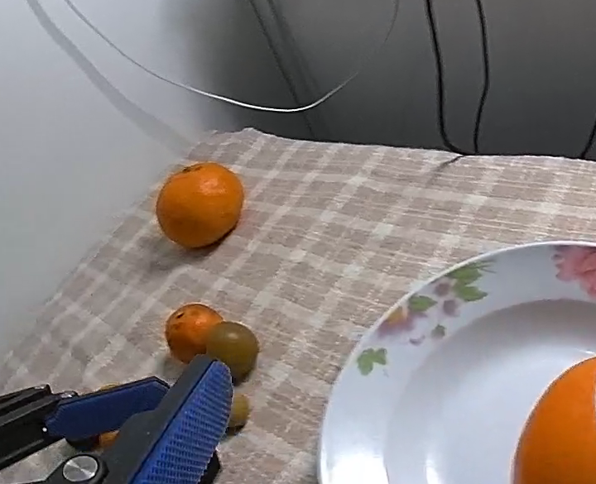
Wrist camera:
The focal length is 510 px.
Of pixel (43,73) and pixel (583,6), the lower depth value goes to pixel (583,6).
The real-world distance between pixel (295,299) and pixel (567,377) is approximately 8 inches.
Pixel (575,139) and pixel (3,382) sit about 23 inches from each other.
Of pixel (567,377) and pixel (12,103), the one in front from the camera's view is pixel (567,377).
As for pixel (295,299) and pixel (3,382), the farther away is pixel (3,382).
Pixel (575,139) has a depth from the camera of 17 inches.
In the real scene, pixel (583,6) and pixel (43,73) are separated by 19 inches, point to point.
